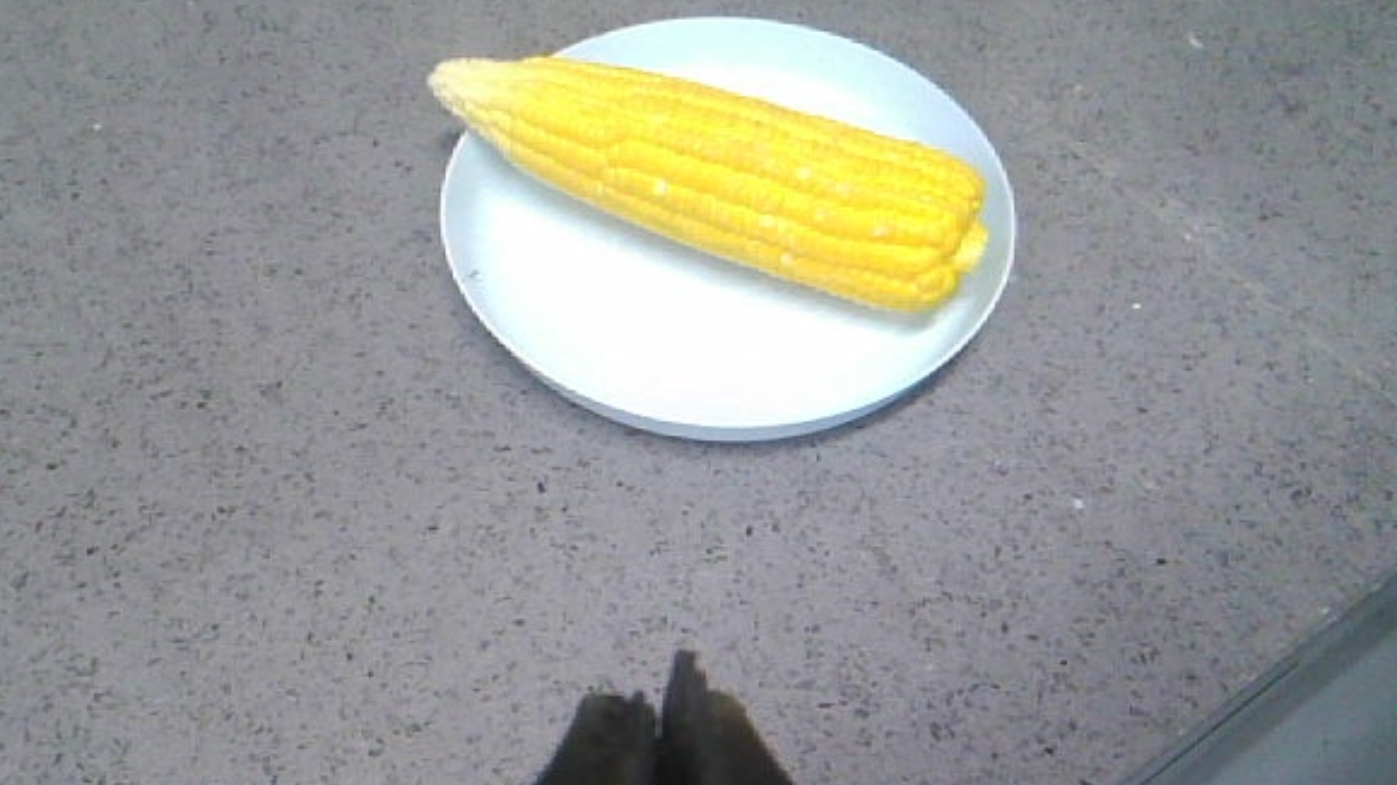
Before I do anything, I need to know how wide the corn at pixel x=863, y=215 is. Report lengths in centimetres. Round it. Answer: Around 5 centimetres across.
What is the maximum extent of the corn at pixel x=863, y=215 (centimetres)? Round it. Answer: I'd put the corn at pixel x=863, y=215 at 18 centimetres.
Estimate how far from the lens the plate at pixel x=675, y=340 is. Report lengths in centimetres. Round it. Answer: Somewhere near 37 centimetres.
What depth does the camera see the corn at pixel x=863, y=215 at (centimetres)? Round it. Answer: That's 34 centimetres.
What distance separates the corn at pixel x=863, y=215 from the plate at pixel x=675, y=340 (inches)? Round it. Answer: Around 3 inches, point to point.
